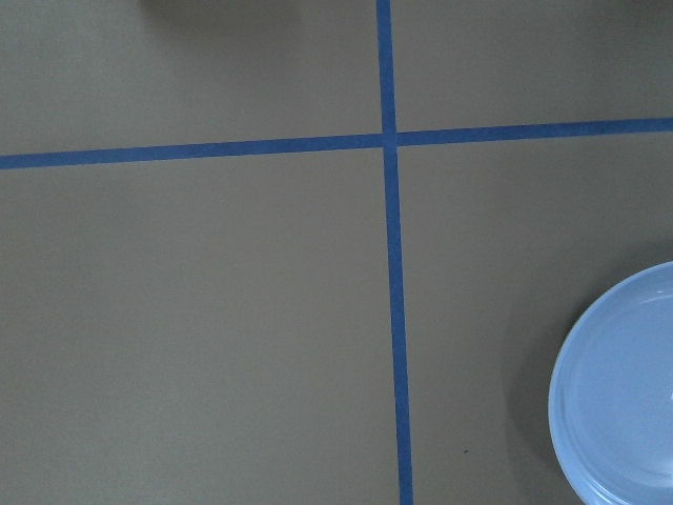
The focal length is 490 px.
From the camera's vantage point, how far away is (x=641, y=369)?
348mm

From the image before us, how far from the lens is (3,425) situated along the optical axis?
36.6 centimetres

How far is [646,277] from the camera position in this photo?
0.32 meters

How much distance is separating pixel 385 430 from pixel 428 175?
18.8cm

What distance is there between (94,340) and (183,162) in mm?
147

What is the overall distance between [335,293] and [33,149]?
24.4 centimetres

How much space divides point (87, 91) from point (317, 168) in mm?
175

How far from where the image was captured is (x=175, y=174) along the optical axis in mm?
353

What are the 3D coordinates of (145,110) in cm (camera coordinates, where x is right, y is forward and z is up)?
(-13.7, 35.1, 10.4)

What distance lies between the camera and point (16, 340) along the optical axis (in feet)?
1.19

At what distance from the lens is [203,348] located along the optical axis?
14.11 inches

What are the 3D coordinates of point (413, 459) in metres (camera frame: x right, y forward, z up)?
(0.056, 0.358, -0.149)

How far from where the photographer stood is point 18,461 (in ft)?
1.20

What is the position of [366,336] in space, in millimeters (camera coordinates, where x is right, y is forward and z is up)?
(21, 354, -59)

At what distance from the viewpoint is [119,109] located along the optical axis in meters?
0.35

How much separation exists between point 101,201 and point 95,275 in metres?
0.05

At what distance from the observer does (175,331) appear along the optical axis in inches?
14.12

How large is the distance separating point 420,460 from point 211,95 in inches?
11.97
